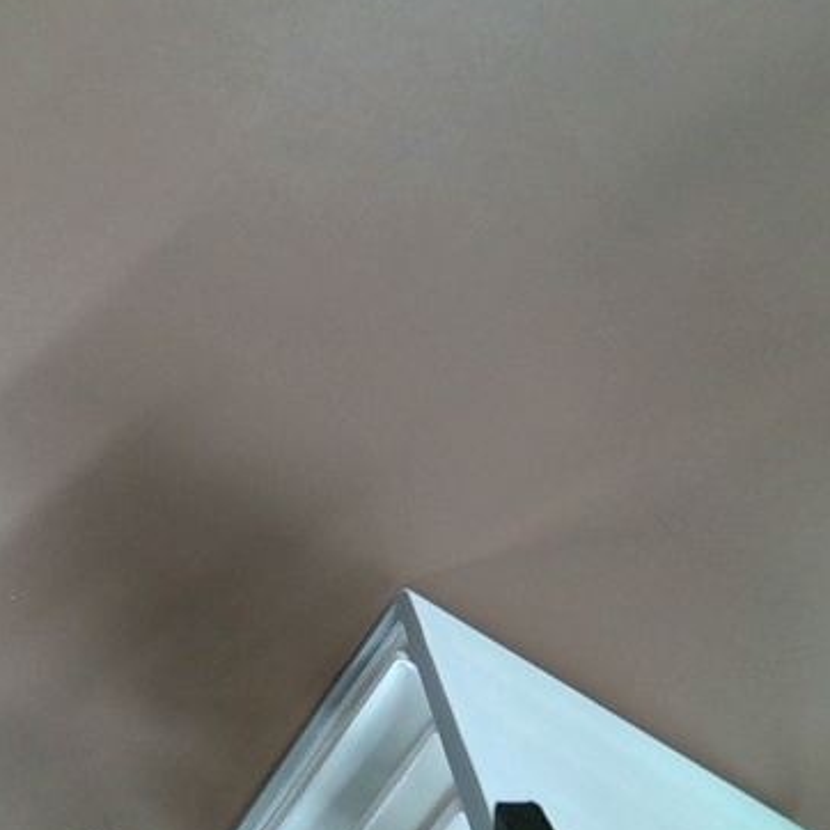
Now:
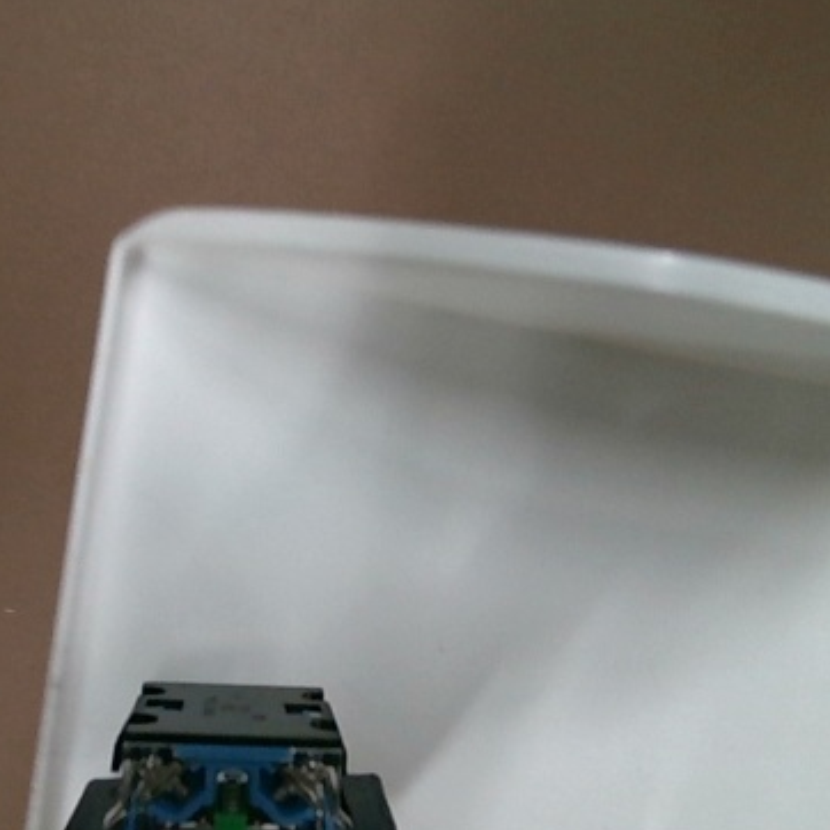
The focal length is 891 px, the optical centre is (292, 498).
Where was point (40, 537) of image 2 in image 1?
[48, 563]
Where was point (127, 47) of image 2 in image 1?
[212, 300]
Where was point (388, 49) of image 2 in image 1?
[376, 361]
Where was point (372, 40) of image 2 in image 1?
[368, 352]
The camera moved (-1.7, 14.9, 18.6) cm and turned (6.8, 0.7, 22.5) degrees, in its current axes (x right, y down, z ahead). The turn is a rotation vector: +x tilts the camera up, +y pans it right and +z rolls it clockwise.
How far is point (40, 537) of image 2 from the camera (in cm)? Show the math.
Match in image 1: (48, 563)
Lens distortion: small
Corrected for the turn = (48, 563) rotated by (-6.8, -0.7, -22.5) degrees = (96, 762)
Shift in y = 762 - 537 = 225 px
Pixels from centre = 762 - 498 = 264 px
Depth = (focal length * move down - pixels from centre * move ahead) / shift = (891 * 14.9 - 264 * 18.6) / 225 = (13275.9 - 4910.4) / 225 = 8365.5 / 225 = 37.2 cm
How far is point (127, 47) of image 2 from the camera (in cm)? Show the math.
Match in image 1: (212, 300)
Lens distortion: small
Corrected for the turn = (212, 300) rotated by (-6.8, -0.7, -22.5) degrees = (154, 453)
Shift in y = 453 - 47 = 406 px
Pixels from centre = 453 - 498 = -45 px
Depth = (focal length * move down - pixels from centre * move ahead) / shift = (891 * 14.9 - (-45) * 18.6) / 406 = (13275.9 - (-837)) / 406 = 14112.9 / 406 = 34.8 cm
